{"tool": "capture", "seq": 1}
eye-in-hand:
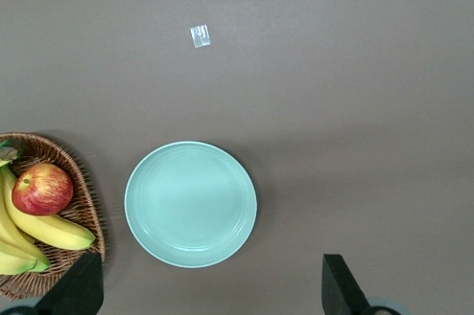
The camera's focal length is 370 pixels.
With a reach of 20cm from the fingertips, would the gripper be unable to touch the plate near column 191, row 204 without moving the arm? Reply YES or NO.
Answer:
YES
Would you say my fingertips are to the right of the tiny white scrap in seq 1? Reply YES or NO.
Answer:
YES
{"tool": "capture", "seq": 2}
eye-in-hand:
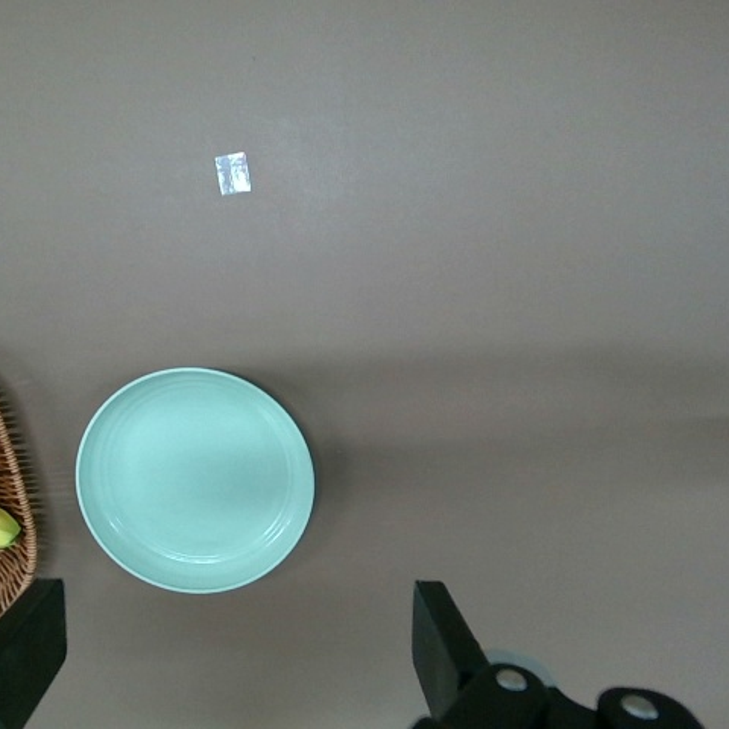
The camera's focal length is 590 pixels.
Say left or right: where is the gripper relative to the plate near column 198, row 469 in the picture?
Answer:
right
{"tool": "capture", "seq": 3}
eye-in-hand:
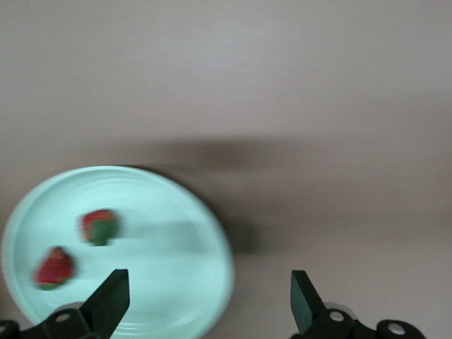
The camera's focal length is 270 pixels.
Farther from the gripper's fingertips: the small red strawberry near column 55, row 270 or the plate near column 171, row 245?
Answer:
the small red strawberry
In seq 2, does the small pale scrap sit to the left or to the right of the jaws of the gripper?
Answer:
left
